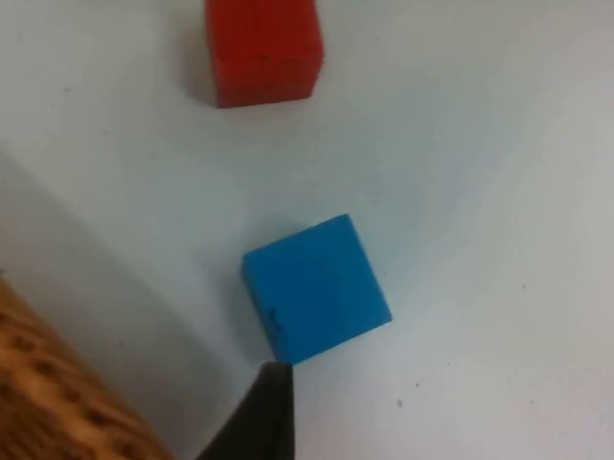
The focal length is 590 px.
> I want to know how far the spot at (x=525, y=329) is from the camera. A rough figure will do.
Looks like 0.30 m.
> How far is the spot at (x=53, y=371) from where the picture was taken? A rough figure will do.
It's 0.21 m away.
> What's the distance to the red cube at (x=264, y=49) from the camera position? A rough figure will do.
0.25 m from the camera.
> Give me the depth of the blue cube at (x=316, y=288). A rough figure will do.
Maybe 0.24 m.
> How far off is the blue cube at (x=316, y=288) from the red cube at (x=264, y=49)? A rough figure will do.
I'd say 0.11 m.
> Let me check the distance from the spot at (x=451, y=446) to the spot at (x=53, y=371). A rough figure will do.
About 0.18 m apart.
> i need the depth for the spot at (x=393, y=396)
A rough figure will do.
Maybe 0.28 m.
